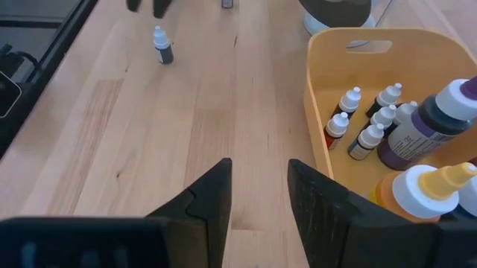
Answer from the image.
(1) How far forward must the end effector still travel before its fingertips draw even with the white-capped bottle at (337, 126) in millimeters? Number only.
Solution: 108
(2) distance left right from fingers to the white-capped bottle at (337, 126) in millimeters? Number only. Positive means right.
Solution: 76
